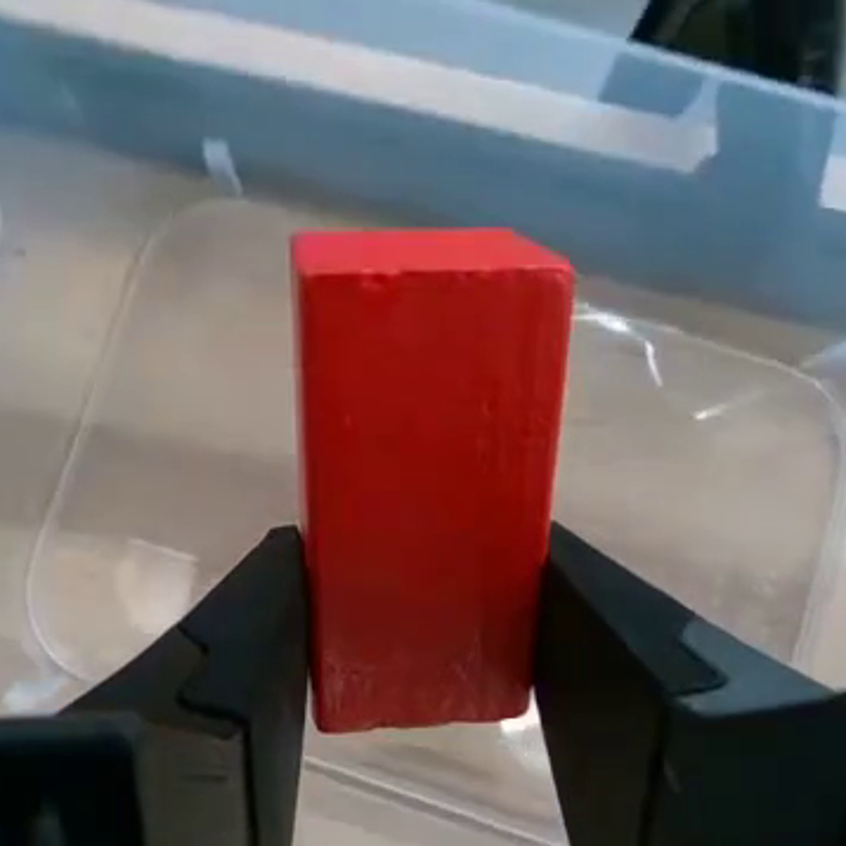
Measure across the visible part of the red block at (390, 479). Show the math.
Actual size ≈ 2.8 cm
Opposite edges: (303, 482), (554, 474)
Size in pixels = √((554 − 303)² + (482 − 474)²) = 251 px
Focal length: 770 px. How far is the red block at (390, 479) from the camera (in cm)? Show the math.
Distance from the camera = focal length × actual size / size in pixels = 770 × 2.8 / 251 = 8.6 cm
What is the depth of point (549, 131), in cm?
18.9
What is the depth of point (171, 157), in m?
0.194
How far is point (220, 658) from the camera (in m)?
0.067
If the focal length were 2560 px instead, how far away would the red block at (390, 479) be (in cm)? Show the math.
Distance from the camera = focal length × actual size / size in pixels = 2560 × 2.8 / 251 = 28.6 cm
